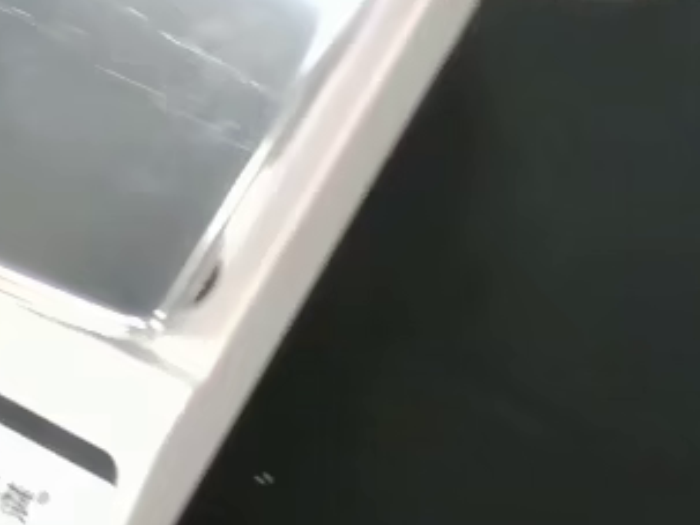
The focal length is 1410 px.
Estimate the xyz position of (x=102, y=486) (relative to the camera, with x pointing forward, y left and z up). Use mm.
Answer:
(311, 55, -50)

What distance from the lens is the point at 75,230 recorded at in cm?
31.2

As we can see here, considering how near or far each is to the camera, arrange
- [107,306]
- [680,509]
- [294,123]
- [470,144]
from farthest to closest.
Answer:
[470,144], [680,509], [294,123], [107,306]

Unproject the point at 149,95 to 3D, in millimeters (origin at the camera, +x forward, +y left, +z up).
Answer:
(327, 47, 39)

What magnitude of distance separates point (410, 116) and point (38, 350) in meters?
0.138

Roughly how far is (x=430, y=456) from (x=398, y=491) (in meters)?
0.013

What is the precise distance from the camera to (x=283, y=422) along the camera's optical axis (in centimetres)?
37.1

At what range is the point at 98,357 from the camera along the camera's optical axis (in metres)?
0.314

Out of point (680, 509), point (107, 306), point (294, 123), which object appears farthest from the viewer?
point (680, 509)

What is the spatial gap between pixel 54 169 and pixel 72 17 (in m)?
0.041

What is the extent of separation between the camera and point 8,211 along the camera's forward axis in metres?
0.314

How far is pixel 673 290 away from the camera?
1.276 ft

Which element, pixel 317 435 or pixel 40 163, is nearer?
pixel 40 163

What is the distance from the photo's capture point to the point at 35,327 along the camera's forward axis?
315 millimetres

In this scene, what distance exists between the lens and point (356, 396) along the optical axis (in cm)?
37.4

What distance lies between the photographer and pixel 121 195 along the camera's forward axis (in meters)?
0.316

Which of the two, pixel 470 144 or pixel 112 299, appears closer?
pixel 112 299

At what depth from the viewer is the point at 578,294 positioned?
1.272ft

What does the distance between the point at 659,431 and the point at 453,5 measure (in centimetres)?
12.8

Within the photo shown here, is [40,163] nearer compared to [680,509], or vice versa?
[40,163]

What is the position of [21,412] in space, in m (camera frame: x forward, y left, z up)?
(0.314, 0.074, -0.034)

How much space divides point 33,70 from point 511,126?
144 mm

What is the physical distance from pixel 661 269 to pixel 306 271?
0.328ft
